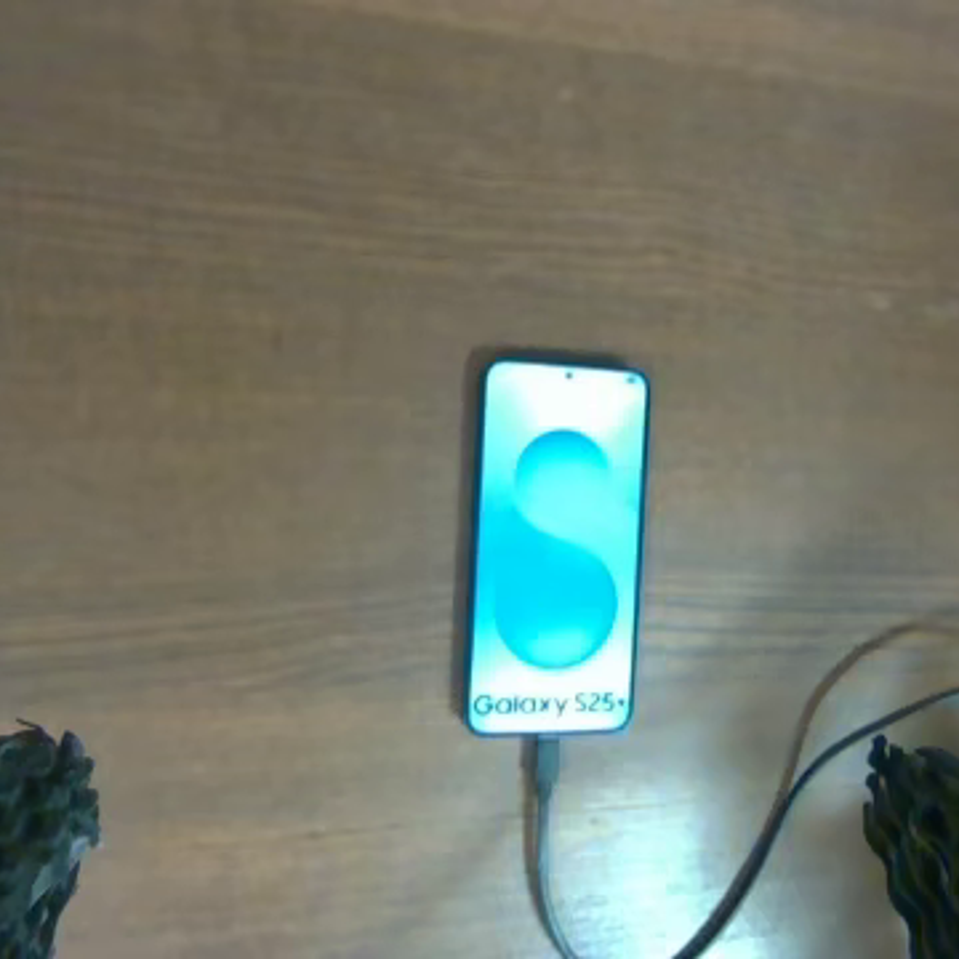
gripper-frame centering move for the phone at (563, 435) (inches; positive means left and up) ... -1, -3
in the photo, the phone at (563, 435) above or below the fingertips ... above
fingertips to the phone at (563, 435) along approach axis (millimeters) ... 269
